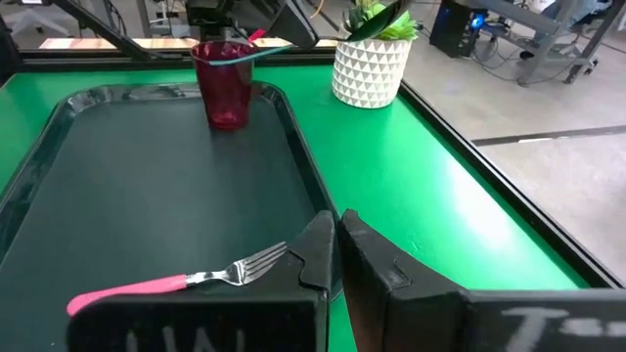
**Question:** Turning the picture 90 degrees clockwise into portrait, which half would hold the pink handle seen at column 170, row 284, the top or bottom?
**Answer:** top

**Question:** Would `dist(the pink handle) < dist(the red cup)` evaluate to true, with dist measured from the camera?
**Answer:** yes

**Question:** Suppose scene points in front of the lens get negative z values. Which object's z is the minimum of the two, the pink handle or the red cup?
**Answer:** the red cup

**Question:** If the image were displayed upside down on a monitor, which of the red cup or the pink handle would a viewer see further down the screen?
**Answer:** the red cup

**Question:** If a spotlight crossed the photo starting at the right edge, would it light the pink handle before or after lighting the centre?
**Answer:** after

